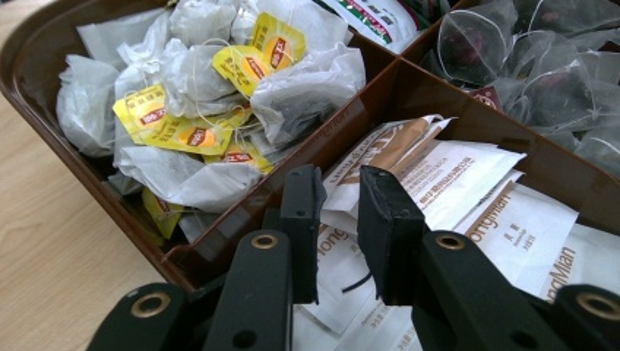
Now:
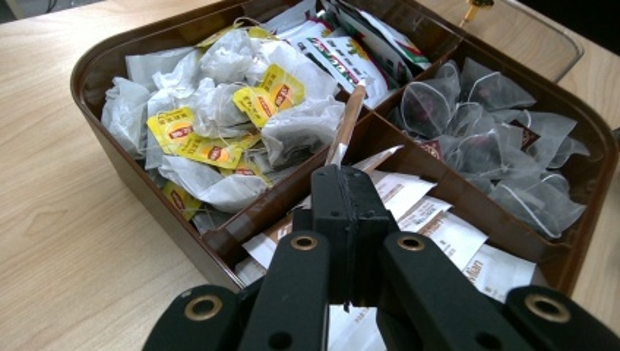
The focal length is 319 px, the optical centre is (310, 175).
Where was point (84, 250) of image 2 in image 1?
[61, 270]
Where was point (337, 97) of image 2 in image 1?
[349, 44]
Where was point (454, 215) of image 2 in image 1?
[526, 187]
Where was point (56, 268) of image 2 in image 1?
[29, 295]
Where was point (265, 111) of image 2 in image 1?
[257, 76]
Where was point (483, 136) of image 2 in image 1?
[560, 73]
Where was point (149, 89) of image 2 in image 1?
[117, 67]
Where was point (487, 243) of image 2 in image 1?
[579, 222]
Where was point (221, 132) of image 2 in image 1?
[201, 108]
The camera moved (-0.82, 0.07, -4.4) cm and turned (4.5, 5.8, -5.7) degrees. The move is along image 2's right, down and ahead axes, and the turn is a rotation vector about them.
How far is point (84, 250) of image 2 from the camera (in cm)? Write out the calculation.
Same point in image 1: (61, 270)
Lens distortion: small
Corrected for the turn = (61, 270) rotated by (-4.5, -5.8, 5.7) degrees = (-14, 278)
Shift in x = -14 - 84 = -98 px
Pixels from centre = -14 - 310 = -324 px
Depth = (focal length * move right - pixels from centre * move ahead) / shift = (319 * (-0.82) - (-324) * (-4.4)) / (-98) = (-261.58 - 1425.6) / (-98) = -1687.18 / (-98) = 17.2 cm
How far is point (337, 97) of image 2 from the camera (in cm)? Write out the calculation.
Same point in image 1: (349, 44)
Lens distortion: small
Corrected for the turn = (349, 44) rotated by (-4.5, -5.8, 5.7) degrees = (327, 76)
Shift in y = 76 - 97 = -21 px
Pixels from centre = 76 - 175 = -99 px
Depth = (focal length * move down - pixels from centre * move ahead) / shift = (319 * 0.07 - (-99) * (-4.4)) / (-21) = (22.33 - 435.6) / (-21) = -413.27 / (-21) = 19.7 cm
